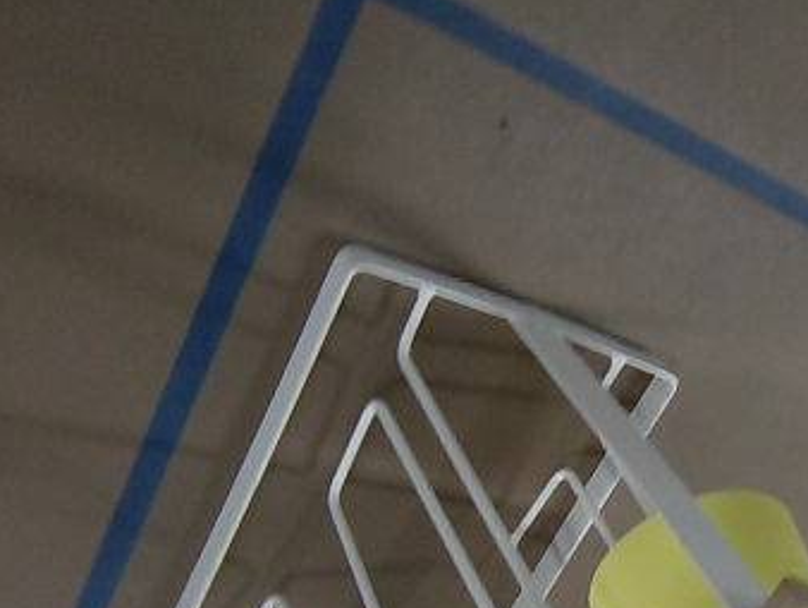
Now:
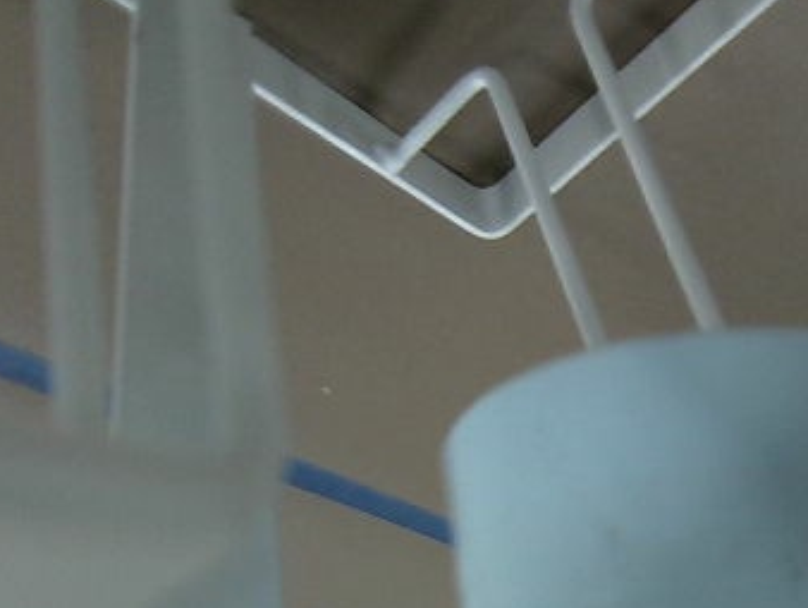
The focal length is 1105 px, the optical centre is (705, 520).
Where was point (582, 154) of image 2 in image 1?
out of view
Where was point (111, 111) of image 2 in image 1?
out of view
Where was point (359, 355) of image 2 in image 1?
out of view
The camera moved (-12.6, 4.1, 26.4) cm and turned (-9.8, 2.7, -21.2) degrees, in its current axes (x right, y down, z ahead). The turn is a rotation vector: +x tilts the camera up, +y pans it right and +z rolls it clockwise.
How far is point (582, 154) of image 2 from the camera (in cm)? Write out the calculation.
Same point in image 1: out of view, so can't triangulate
Depth by eye: about 21.5 cm
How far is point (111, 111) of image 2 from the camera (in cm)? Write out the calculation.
Same point in image 1: out of view, so can't triangulate
Depth by eye: about 19.6 cm
